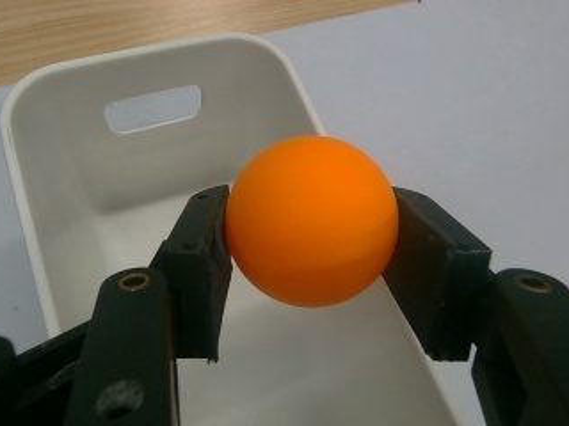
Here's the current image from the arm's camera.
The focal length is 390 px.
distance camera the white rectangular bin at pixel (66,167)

approx. 6.1 in

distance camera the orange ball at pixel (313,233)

approx. 3.1 in

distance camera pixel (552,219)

approx. 10.3 in

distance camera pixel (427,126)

approx. 10.8 in

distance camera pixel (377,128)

approx. 10.5 in

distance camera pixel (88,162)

approx. 6.5 in

